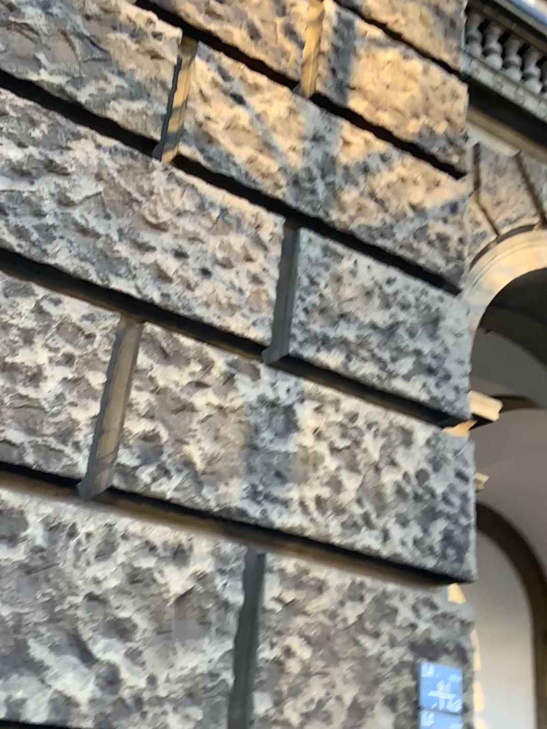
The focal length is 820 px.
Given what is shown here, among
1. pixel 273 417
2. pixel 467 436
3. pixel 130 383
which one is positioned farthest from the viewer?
pixel 467 436

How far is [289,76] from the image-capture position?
278 cm

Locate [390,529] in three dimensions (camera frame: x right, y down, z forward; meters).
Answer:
(0.33, 0.47, 2.37)

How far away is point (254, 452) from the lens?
7.28 feet

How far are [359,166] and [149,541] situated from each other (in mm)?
1516

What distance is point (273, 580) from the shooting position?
2.12 metres

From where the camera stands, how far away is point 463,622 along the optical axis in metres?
2.40

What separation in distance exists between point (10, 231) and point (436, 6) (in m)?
2.26

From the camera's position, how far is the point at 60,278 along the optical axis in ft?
6.80

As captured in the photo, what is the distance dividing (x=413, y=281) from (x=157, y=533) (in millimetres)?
1276

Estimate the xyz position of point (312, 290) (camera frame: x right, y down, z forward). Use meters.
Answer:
(0.12, -0.23, 2.54)

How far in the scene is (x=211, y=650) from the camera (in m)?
1.96

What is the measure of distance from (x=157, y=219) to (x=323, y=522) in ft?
3.11

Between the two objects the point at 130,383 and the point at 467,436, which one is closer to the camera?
the point at 130,383

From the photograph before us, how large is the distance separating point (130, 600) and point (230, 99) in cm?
157

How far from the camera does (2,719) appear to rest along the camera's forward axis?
168 cm

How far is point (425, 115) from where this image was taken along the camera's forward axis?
10.2ft

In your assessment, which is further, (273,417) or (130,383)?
(273,417)

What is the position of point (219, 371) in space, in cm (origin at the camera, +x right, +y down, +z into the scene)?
(-15, 2, 224)

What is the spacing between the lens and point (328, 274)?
8.50ft

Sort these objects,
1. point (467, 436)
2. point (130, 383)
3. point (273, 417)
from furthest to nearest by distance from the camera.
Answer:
point (467, 436), point (273, 417), point (130, 383)

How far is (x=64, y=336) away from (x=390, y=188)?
1.37m

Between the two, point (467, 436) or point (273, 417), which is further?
point (467, 436)
